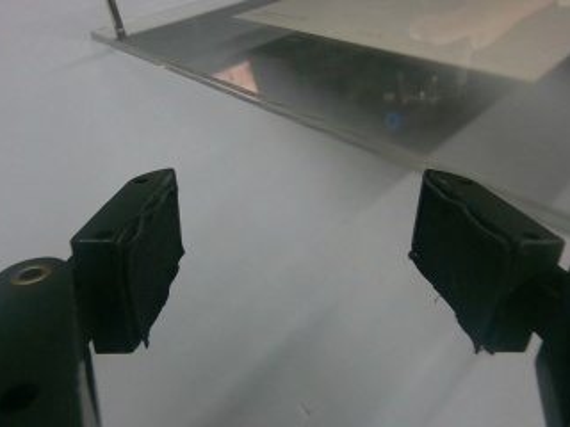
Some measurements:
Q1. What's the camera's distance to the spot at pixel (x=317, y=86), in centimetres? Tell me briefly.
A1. Looks like 25.5 centimetres.

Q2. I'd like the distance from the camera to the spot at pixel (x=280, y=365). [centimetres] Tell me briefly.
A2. Approximately 14.5 centimetres.

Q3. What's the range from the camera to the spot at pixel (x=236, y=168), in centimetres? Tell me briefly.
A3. 20.2 centimetres or so.

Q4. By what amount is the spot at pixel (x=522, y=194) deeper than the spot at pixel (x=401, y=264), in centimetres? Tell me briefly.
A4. Estimated 3.9 centimetres.

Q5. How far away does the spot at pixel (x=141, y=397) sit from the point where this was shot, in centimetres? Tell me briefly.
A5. About 13.2 centimetres.

